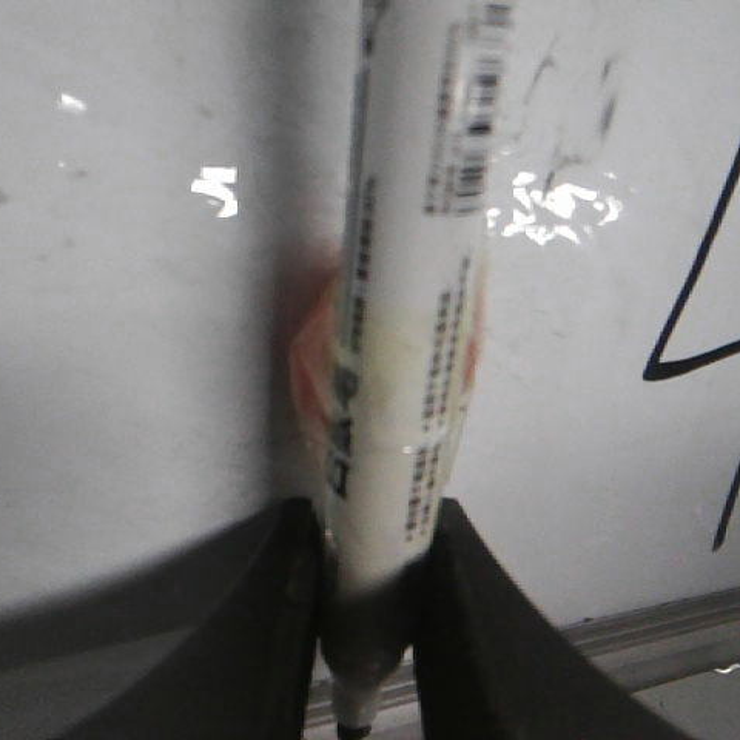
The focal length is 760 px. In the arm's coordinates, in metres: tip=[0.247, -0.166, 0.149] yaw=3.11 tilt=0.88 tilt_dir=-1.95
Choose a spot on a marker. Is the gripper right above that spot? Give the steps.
Marker: pixel (409, 353)
Going straight down, the gripper lands at: (369, 555)
Error right in the image: about -0.013 m, ignoring height (the point only appears right of the landing spot because of the viewpoint)
Error up in the image: about 0.017 m
Image right, in the arm's axes = (cos(yaw), sin(yaw)) = (cos(3.11), sin(3.11)) = (-1.000, 0.032)
Image up, in the arm's axes = (-sin(yaw), cos(yaw)) = (-0.032, -1.000)
Move = error right * image right + error up * image up = -0.013 * (-1.000, 0.032) + 0.017 * (-0.032, -1.000) = (0.012, -0.017) m
Goal = tip + move = (0.247, -0.166) + (0.012, -0.017) = (0.259, -0.183) m
Distance to move = sqrt(0.012^2 + (-0.017)^2) = 0.021 m
Lined up (within 0.02 m)? 0.021 >= 0.02, so no
